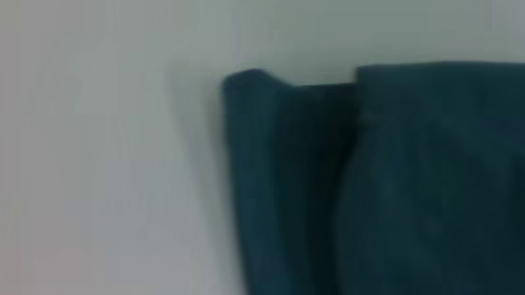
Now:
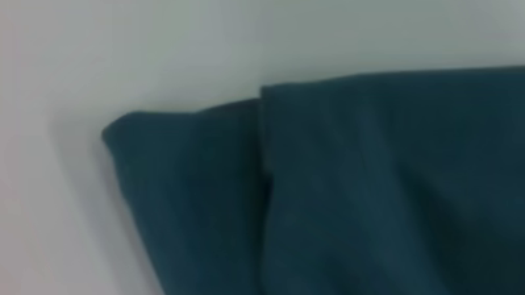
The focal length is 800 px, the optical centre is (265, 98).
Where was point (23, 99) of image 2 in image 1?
[140, 52]
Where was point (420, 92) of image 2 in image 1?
[509, 80]
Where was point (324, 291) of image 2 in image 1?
[416, 256]
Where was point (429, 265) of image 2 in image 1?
[516, 242]
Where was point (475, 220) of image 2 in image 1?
out of view
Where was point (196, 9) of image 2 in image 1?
out of view
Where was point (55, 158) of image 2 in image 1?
[169, 109]
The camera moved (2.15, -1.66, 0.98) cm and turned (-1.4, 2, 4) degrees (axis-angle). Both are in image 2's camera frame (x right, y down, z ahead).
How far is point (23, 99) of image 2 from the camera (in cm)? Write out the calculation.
Same point in image 1: (140, 52)
Lens distortion: small
Corrected for the turn = (140, 52) rotated by (1.4, -2, -4) degrees = (107, 42)
Parallax in x = 107 - 23 = 84 px
Pixels from centre = 107 - 265 = -158 px
Depth = (focal length × move right - pixels from centre × move ahead) / parallax = (800 × 2.15 - (-158) × 0.98) / 84 = (1720 - (-154.84)) / 84 = 1874.84 / 84 = 22.3 cm
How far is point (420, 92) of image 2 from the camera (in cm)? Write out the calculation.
Same point in image 1: (509, 80)
Lens distortion: small
Corrected for the turn = (509, 80) rotated by (1.4, -2, -4) degrees = (477, 45)
Parallax in x = 477 - 420 = 57 px
Pixels from centre = 477 - 265 = 212 px
Depth = (focal length × move right - pixels from centre × move ahead) / parallax = (800 × 2.15 - 212 × 0.98) / 57 = (1720 - 207.76) / 57 = 1512.24 / 57 = 26.5 cm
